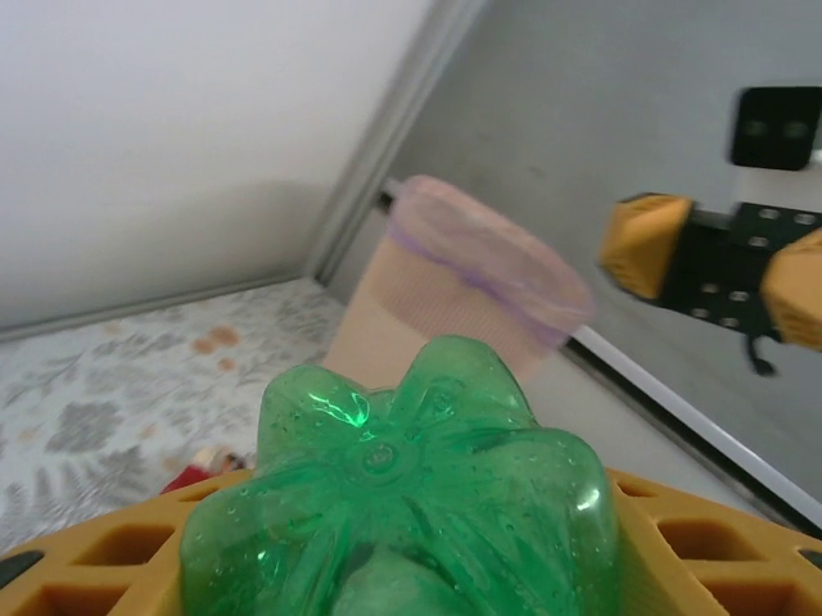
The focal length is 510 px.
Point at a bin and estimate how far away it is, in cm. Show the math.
Location: (443, 302)
Edges: (367, 266), (554, 351)
Size in pixels = √((554 - 367)² + (351 - 266)²) = 205 px
Real size ≈ 21.8 cm
Depth = focal length · real size / size in pixels = 510 · 21.8 / 205 = 54.2 cm
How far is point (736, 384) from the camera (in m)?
0.744
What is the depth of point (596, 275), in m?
0.803
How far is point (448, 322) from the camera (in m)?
0.511
